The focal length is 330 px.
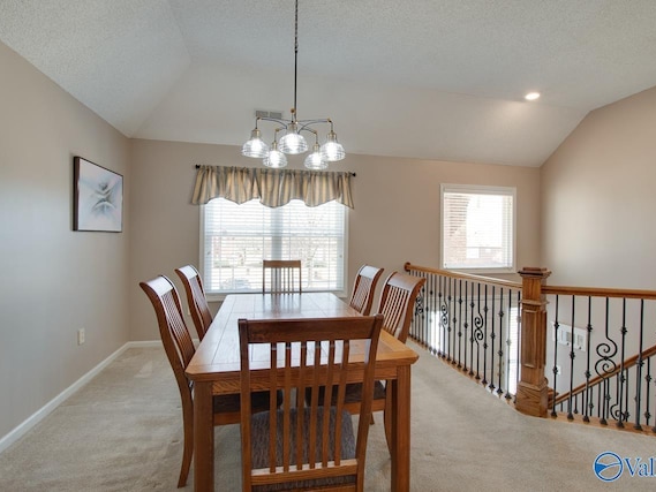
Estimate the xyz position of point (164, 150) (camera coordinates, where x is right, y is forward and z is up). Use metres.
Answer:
(-1.85, 3.75, 1.08)

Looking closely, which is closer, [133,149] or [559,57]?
[559,57]

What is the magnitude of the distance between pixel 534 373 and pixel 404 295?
1.26 meters

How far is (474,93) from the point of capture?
359 centimetres

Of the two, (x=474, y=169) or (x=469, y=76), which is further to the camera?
(x=474, y=169)

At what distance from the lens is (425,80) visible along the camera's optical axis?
3.29m

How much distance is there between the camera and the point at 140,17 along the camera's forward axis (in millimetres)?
2325

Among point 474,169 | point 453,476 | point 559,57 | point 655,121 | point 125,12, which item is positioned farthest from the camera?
point 474,169

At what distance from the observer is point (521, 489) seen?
5.34 ft

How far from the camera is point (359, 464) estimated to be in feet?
3.84

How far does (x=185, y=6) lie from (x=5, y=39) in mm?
1071

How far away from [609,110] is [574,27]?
2.03 metres

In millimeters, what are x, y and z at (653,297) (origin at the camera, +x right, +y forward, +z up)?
(2116, 2062, -336)

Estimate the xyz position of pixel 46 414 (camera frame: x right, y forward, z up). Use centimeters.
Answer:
(-197, 235, -118)

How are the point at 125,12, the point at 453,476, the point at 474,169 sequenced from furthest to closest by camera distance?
the point at 474,169
the point at 125,12
the point at 453,476

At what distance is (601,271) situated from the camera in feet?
12.9

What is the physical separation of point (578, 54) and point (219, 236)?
3.96m

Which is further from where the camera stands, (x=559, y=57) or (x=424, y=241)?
(x=424, y=241)

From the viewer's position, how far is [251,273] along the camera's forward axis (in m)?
3.94

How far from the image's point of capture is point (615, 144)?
3.77 metres

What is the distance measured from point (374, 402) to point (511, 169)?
4.32m

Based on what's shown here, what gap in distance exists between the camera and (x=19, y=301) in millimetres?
2121

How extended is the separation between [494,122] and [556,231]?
1852mm
